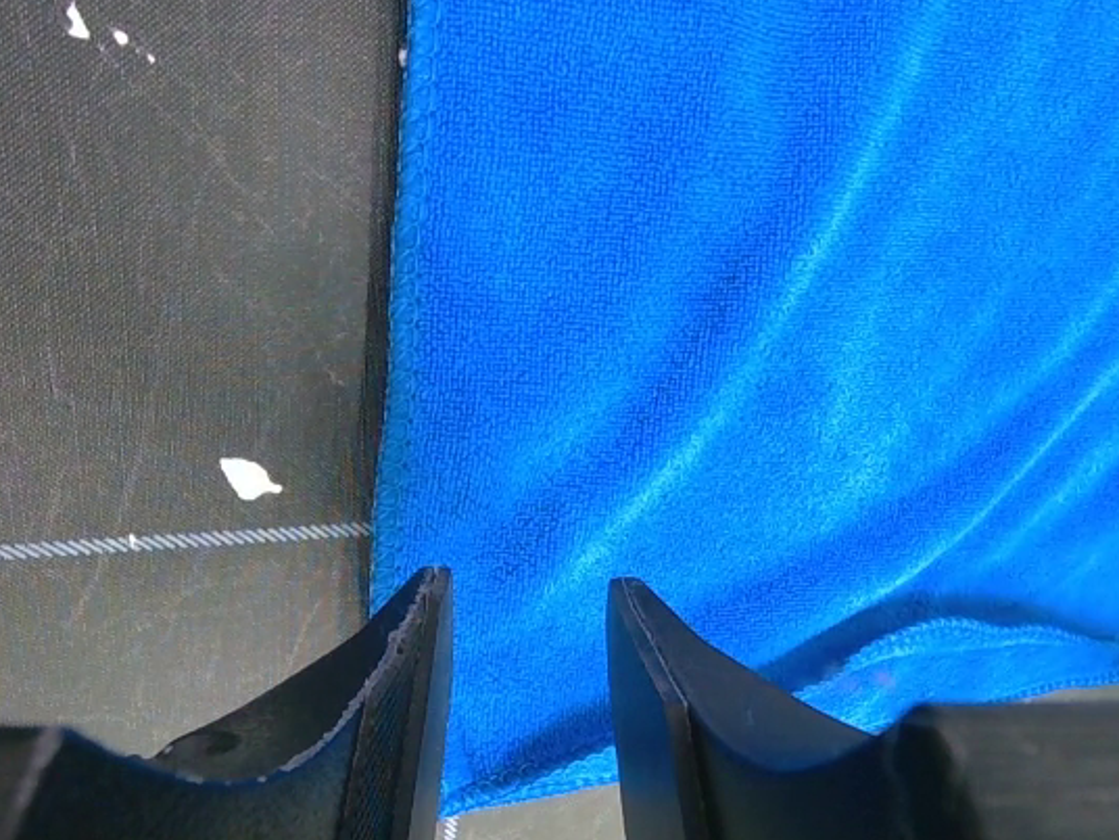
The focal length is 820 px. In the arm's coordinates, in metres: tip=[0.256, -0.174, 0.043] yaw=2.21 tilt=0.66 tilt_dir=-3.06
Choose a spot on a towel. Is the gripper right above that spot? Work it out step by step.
Towel: at (756, 301)
Going straight down, the gripper lands at: (473, 534)
Gap right in the picture ≈ 0.066 m
Gap up in the picture ≈ 0.047 m
Picture right, in the arm's axes = (cos(yaw), sin(yaw)) = (cos(2.21), sin(2.21)) = (-0.597, 0.803)
Picture up, in the arm's axes = (-sin(yaw), cos(yaw)) = (-0.803, -0.597)
Move = gap right * picture right + gap up * picture up = 0.066 * (-0.597, 0.803) + 0.047 * (-0.803, -0.597) = (-0.077, 0.025) m
Target = tip + move = (0.256, -0.174) + (-0.077, 0.025) = (0.179, -0.149) m
Distance to move = sqrt((-0.077)^2 + 0.025^2) = 0.081 m
Lined up (within 0.02 m)? 0.081 >= 0.02, so no
